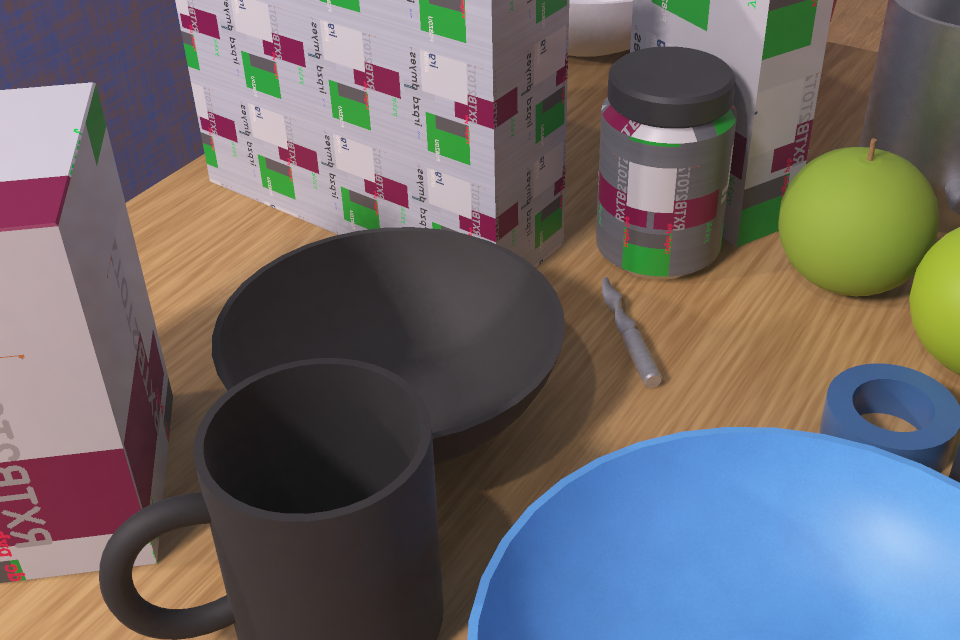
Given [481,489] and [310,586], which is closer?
[310,586]

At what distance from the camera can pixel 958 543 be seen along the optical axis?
1.287 feet

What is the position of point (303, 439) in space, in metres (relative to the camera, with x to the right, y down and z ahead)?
(-0.062, 0.042, 0.406)

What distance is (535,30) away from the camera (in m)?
0.501

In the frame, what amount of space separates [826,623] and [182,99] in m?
0.792

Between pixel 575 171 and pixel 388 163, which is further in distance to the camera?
pixel 575 171

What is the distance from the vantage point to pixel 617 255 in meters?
0.566

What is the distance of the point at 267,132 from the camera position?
59.9 cm

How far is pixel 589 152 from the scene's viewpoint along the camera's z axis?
67.1 centimetres

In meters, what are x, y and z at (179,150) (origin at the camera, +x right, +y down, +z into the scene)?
(-0.270, -0.152, 1.042)

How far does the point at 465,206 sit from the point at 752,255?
153 millimetres

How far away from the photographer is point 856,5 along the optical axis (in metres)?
2.493

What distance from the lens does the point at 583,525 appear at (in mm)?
403

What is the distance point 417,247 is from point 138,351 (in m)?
0.142

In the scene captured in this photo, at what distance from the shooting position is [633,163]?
20.87 inches

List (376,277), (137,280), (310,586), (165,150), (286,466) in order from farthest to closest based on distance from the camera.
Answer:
(165,150) > (376,277) > (137,280) > (286,466) > (310,586)

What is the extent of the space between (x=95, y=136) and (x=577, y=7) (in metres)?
0.382
